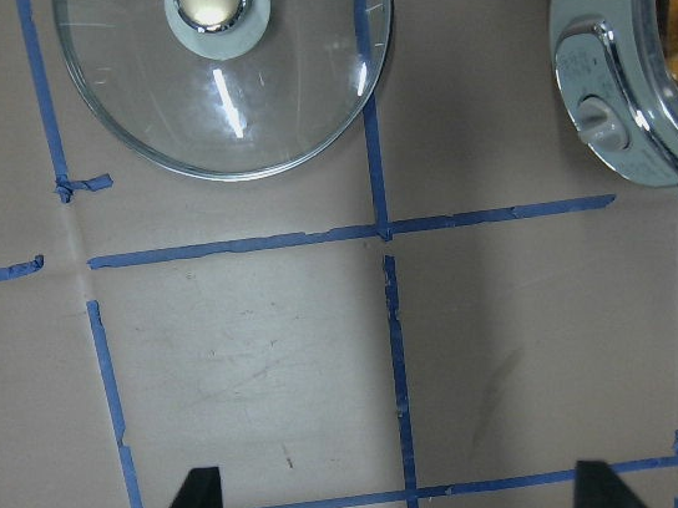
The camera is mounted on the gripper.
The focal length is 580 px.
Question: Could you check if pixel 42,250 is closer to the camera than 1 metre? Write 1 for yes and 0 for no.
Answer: 1

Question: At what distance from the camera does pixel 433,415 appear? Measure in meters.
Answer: It's 0.488 metres away.

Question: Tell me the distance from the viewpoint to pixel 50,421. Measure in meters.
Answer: Around 0.486 metres.

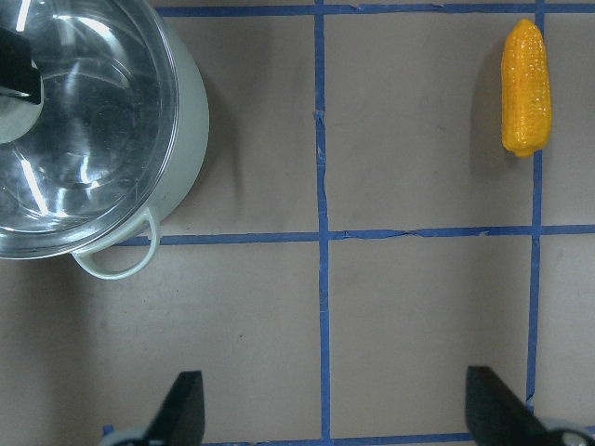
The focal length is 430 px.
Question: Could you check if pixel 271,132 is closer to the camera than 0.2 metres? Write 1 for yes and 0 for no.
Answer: 0

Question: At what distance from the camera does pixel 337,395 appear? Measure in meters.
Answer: It's 0.484 metres away.

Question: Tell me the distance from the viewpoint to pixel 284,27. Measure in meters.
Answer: Around 0.447 metres.

